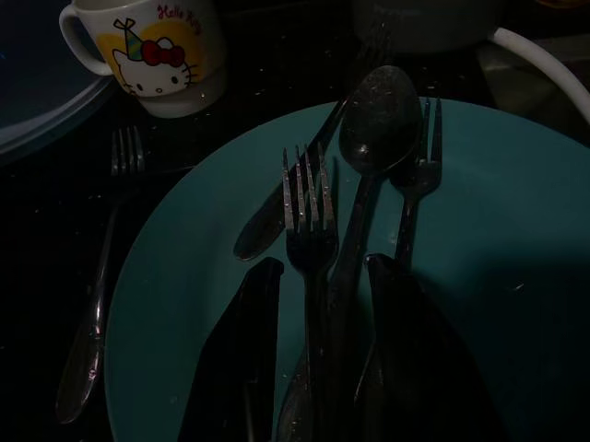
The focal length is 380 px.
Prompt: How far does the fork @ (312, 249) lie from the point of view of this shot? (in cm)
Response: About 16.7 cm from the camera.

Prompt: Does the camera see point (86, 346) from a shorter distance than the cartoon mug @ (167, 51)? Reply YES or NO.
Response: YES

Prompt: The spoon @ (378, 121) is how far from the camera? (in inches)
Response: The spoon @ (378, 121) sits about 7.5 in away.

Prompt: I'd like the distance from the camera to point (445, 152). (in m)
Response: Estimated at 0.191 m.

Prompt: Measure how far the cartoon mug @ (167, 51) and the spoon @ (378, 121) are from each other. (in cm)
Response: About 14.0 cm.

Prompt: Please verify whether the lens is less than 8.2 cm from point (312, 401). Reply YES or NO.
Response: NO

